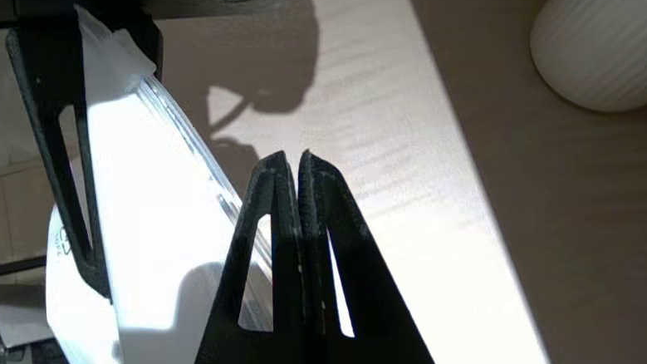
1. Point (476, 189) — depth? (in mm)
340 mm
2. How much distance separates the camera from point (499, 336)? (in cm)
31.0 cm
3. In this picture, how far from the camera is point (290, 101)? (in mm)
348 mm
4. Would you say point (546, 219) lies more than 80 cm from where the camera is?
no
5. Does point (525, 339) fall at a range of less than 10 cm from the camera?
no
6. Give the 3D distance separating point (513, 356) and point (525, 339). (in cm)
1.2 cm
